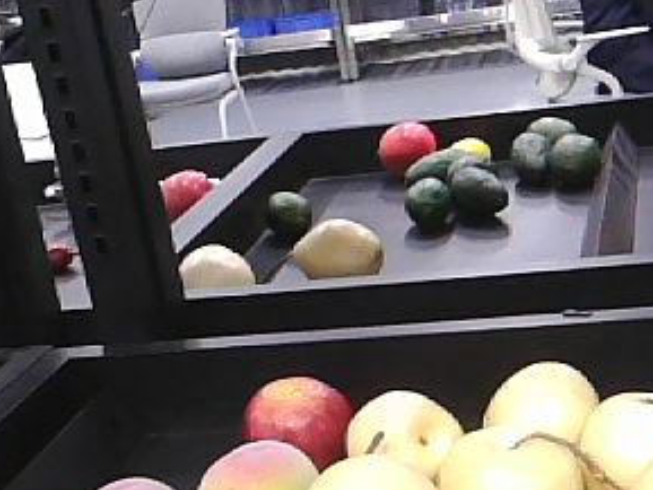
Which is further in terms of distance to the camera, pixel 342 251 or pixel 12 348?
pixel 342 251

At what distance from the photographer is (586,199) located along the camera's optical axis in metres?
1.352

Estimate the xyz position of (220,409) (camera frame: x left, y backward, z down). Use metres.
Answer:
(0.083, -0.872, 0.129)

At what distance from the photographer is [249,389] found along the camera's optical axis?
0.861m

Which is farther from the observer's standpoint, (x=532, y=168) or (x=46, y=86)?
(x=532, y=168)

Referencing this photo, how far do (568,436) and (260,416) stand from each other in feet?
0.669

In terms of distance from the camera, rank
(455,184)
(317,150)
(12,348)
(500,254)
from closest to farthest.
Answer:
1. (12,348)
2. (500,254)
3. (455,184)
4. (317,150)

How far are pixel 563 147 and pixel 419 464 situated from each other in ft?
2.660

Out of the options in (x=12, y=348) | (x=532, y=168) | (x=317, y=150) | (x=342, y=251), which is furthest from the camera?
(x=317, y=150)

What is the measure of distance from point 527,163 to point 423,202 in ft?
0.692

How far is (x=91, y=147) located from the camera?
34.16 inches

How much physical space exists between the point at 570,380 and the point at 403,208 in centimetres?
73.0

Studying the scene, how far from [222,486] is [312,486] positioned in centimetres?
6.5

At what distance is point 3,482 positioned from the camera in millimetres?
772

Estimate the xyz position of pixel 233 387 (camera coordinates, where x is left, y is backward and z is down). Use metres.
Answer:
(0.072, -0.863, 0.110)

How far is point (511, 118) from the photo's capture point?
5.169ft

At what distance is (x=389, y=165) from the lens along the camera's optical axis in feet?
5.108

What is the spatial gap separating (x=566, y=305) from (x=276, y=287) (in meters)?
0.244

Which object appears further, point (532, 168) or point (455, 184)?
point (532, 168)

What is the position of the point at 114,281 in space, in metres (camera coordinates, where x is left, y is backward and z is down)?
(0.168, -0.898, 0.029)

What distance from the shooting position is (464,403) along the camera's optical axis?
2.716 ft

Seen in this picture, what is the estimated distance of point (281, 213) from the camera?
4.394 feet

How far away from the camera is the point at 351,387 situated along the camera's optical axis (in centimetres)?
84.3
